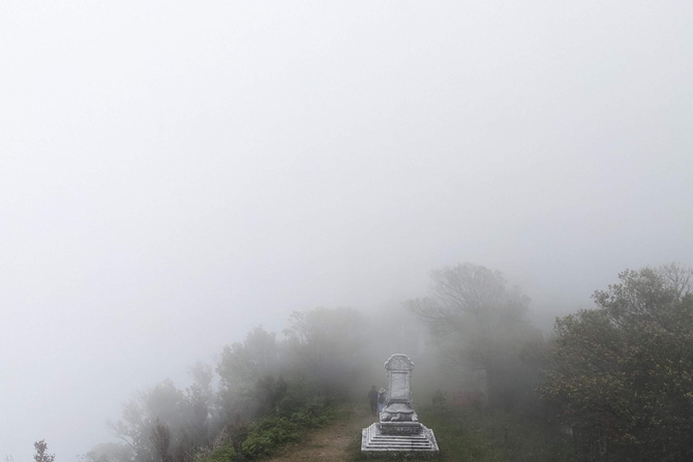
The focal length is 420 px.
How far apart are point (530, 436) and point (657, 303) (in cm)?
749

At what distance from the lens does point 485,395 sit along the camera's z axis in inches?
979

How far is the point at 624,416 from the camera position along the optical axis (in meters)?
10.5

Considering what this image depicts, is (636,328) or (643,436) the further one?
(636,328)

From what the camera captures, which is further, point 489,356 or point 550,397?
point 489,356

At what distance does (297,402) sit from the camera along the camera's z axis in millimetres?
21621

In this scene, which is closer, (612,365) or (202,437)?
(612,365)

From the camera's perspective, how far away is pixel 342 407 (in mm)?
24052

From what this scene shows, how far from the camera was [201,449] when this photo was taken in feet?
53.9

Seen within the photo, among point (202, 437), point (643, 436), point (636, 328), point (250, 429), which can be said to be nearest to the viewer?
point (643, 436)

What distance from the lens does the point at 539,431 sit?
17851 mm

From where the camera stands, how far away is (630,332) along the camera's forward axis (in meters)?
13.1

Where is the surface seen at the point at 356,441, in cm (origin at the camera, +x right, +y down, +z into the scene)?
(40, 848, 1637)

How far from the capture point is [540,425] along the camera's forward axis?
736 inches

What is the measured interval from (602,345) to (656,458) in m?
3.70

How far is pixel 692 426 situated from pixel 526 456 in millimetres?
6196

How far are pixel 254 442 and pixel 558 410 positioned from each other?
12811 millimetres

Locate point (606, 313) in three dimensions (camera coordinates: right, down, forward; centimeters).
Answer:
(922, 296, 1443)

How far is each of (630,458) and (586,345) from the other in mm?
3531

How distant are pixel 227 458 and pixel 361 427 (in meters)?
7.85

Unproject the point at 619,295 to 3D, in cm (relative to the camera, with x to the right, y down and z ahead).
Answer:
(989, 236, 1479)

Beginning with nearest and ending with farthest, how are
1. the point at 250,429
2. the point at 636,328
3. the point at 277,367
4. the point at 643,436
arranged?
the point at 643,436, the point at 636,328, the point at 250,429, the point at 277,367

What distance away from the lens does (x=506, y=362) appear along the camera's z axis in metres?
23.1
